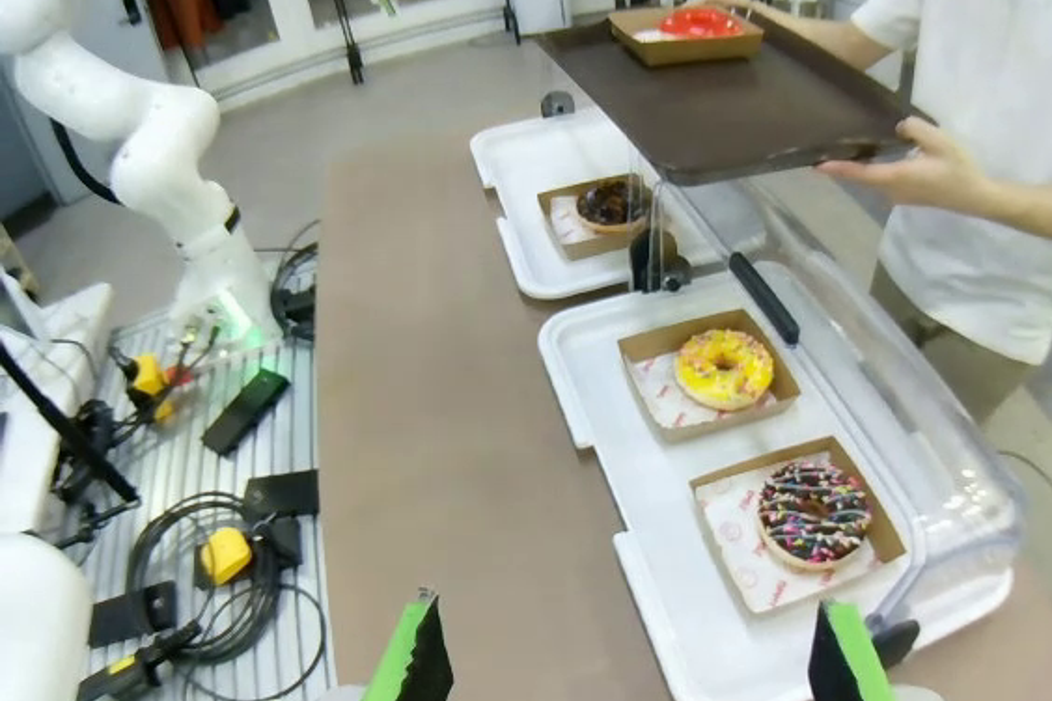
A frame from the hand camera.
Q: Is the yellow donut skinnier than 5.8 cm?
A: Nope.
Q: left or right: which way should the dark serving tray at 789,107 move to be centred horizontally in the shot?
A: Left.
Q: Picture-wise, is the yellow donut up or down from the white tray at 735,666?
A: Up.
